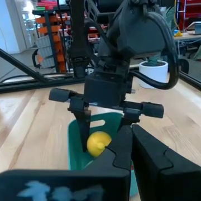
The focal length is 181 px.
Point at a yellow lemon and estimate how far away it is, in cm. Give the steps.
Pixel: (98, 143)
Edges: (89, 152), (105, 132)
Size in the image = √((105 - 89)² + (152 - 132)²) = 26 px
Real size ≈ 4.2 cm
Depth = focal length · real size / size in the image = 181 · 4.2 / 26 = 29.2 cm
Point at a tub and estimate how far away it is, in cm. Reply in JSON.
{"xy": [75, 146], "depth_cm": 31.0}
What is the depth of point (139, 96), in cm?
52.3
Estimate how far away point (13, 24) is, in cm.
385.8
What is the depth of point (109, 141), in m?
0.30
